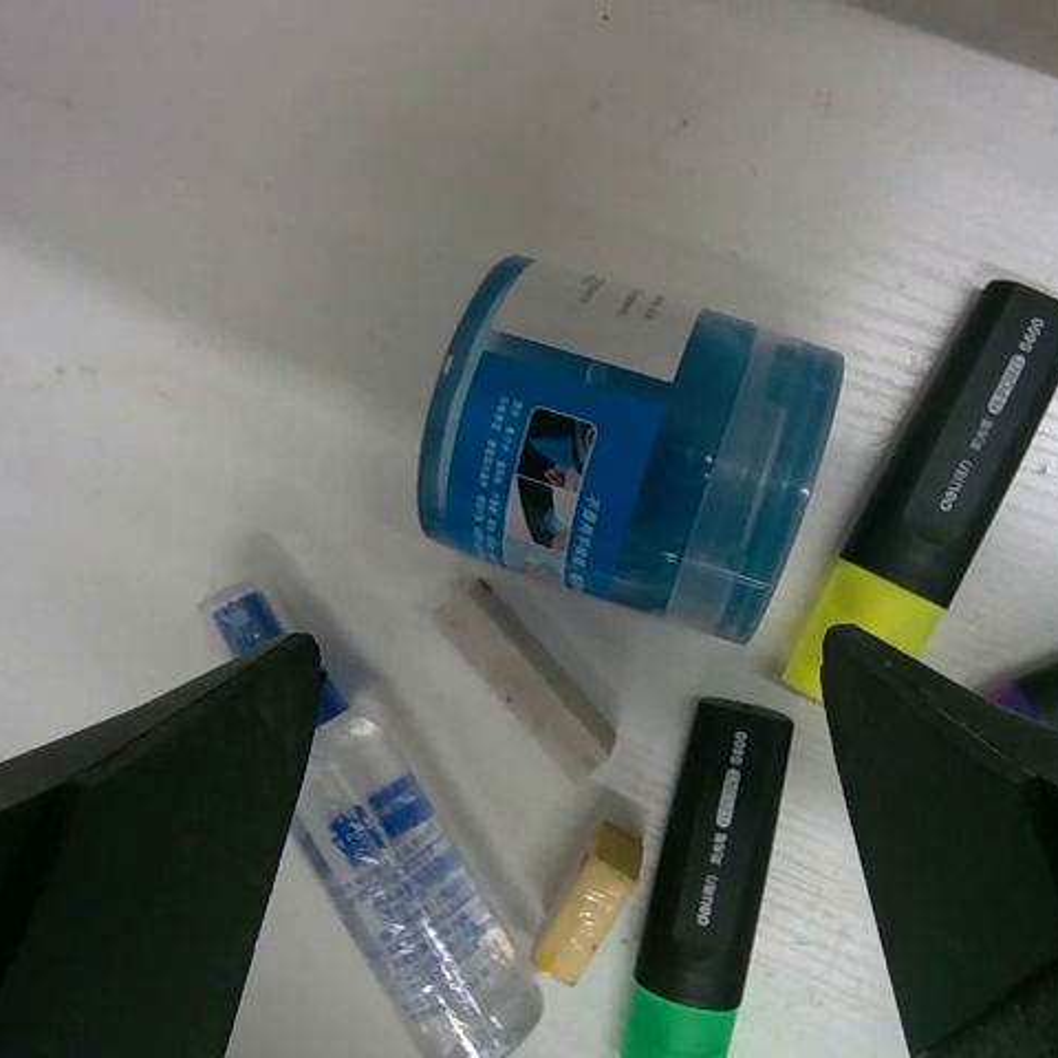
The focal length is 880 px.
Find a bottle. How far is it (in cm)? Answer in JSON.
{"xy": [386, 860], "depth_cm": 21.5}
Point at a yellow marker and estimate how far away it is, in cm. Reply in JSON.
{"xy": [955, 461], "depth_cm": 19.4}
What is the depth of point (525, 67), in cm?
21.3
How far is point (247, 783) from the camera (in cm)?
11.9
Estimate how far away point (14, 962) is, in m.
0.072
